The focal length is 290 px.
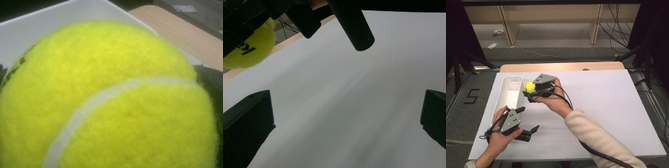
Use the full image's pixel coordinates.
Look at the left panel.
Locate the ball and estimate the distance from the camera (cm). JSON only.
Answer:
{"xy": [102, 120], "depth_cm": 5.7}

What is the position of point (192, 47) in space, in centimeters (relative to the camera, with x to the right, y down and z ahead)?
(11.9, -5.6, 44.9)

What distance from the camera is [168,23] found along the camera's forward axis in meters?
0.491

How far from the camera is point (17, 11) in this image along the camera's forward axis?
1248 mm

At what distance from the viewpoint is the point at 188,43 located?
1.494ft

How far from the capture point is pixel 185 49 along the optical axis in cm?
44.1

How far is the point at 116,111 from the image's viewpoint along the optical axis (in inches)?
2.25

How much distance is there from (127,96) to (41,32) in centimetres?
22.3

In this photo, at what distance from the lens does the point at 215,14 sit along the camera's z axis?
6.093 feet

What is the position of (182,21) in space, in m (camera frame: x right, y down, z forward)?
(0.119, -0.106, 0.503)

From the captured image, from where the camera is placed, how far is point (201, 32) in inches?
19.06

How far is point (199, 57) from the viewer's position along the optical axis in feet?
1.412
